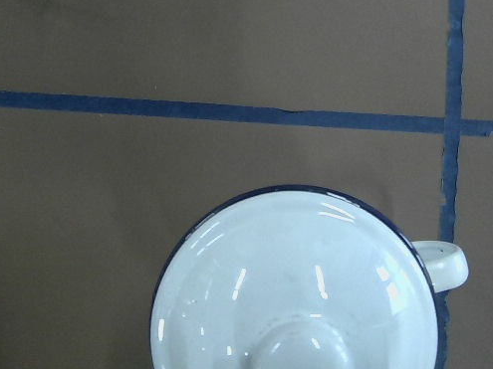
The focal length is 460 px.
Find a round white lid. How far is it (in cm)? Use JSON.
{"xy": [295, 291], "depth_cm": 18.6}
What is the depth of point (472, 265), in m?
0.276
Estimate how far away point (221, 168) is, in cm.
27.8
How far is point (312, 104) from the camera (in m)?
0.278
